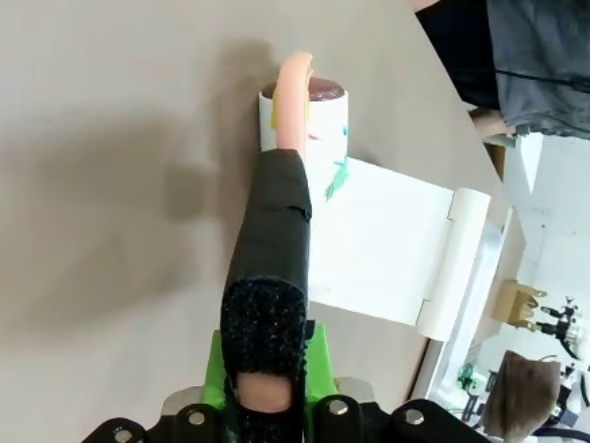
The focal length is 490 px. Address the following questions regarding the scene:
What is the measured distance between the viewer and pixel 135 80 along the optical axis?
0.180 m

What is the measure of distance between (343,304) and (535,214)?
14.000 ft

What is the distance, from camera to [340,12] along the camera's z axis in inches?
11.44

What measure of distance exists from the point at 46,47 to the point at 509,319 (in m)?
2.741

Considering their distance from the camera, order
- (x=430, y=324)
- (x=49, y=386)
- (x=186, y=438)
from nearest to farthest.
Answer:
(x=186, y=438)
(x=49, y=386)
(x=430, y=324)

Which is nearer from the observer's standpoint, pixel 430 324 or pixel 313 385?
pixel 313 385

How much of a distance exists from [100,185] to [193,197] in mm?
53

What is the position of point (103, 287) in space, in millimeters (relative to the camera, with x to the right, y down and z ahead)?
(-80, 27, 192)

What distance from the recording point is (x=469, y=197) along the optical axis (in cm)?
32.7

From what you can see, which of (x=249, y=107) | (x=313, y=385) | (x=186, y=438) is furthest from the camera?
(x=249, y=107)

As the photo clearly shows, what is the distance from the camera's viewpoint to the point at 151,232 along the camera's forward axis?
0.208 meters

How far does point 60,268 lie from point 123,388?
75 mm

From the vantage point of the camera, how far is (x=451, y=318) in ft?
1.082

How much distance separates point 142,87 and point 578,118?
559mm

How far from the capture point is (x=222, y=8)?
0.681 feet

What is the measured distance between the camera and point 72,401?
189mm

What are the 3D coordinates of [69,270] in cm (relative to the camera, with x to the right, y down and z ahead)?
(-8.8, 1.9, 17.5)

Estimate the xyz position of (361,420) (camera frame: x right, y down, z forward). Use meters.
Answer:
(0.015, 0.044, 0.101)

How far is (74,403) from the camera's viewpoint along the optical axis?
0.190 meters

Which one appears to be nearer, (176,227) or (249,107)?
(176,227)

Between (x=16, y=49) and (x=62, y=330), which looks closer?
(x=16, y=49)

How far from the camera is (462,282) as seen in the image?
33.0 centimetres
